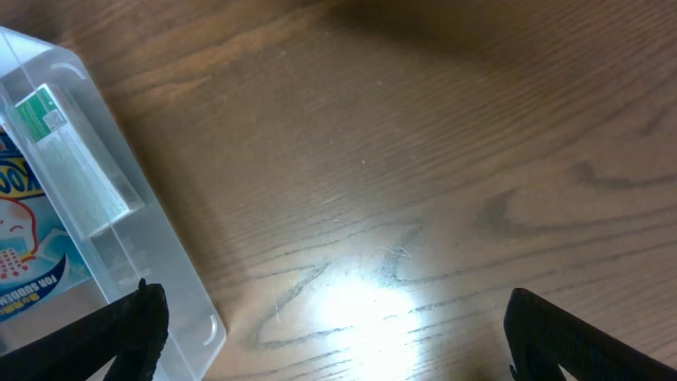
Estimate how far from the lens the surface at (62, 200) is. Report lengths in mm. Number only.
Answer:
279
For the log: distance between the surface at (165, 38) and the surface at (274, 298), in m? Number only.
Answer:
0.239
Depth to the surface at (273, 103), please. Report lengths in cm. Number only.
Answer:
27.9
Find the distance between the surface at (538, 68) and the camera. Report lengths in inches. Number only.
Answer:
10.0
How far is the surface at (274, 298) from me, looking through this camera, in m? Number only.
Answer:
0.305
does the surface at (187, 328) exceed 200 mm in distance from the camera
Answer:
yes
